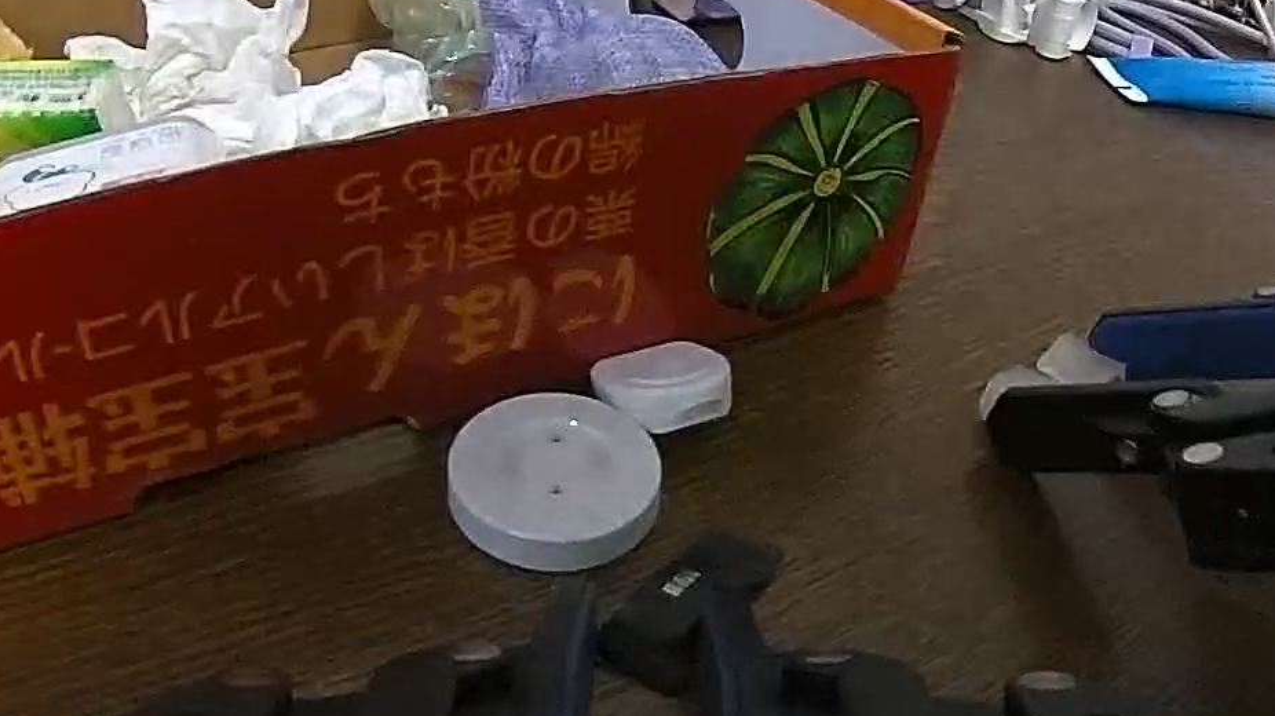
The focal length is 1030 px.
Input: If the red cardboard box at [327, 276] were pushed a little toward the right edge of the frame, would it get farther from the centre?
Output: no
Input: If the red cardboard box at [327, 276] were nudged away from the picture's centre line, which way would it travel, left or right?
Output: left
